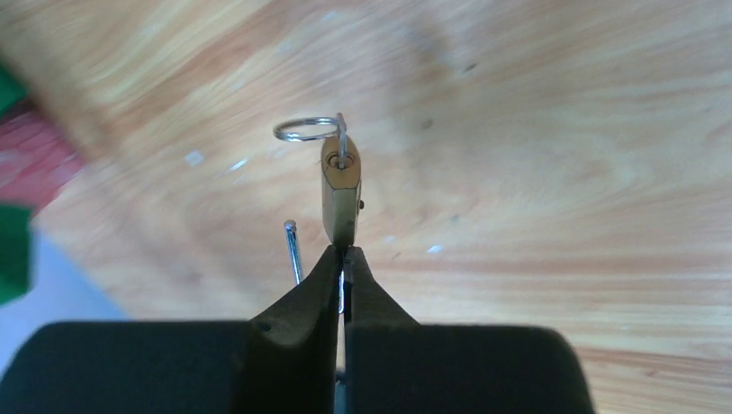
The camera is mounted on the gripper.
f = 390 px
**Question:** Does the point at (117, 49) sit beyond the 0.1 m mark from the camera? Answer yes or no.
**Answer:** Yes

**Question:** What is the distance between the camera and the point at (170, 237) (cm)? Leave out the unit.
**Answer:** 34.2

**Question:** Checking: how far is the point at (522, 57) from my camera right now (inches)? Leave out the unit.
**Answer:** 4.9

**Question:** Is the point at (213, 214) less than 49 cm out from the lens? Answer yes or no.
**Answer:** Yes

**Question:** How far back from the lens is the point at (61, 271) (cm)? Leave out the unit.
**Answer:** 61.0

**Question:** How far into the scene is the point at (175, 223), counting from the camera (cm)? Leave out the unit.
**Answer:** 32.1

